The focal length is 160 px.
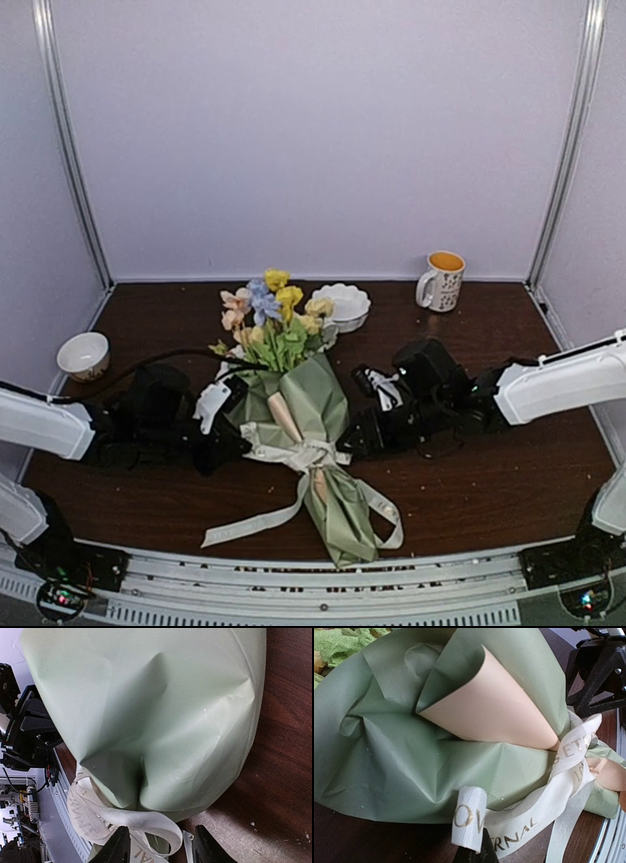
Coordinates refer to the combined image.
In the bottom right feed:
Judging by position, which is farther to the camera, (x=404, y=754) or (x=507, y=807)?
(x=507, y=807)

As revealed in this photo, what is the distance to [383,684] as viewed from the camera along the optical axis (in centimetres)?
7.3

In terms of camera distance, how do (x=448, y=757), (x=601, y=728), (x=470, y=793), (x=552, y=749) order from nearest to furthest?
(x=470, y=793), (x=448, y=757), (x=552, y=749), (x=601, y=728)

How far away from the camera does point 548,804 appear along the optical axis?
0.318 ft

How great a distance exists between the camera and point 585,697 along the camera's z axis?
12.3 centimetres

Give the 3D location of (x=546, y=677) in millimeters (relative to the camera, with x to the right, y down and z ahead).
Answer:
(42, -43, 83)

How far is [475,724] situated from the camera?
0.288ft

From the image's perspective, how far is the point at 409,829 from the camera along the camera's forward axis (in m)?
0.12

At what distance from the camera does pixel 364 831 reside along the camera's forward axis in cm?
11.3

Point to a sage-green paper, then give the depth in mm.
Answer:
[402, 746], 77 mm

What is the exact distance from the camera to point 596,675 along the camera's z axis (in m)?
0.11

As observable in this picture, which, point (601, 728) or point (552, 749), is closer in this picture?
point (552, 749)

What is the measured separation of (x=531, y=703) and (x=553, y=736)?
0.106 feet

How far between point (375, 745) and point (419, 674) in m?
0.04

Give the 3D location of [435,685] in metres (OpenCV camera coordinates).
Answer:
(-0.020, -0.033, 0.078)

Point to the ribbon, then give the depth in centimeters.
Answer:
[469,821], 6.1 centimeters

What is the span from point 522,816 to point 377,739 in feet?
0.30

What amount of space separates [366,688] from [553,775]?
0.12m

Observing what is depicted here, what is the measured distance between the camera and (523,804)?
3.87 inches
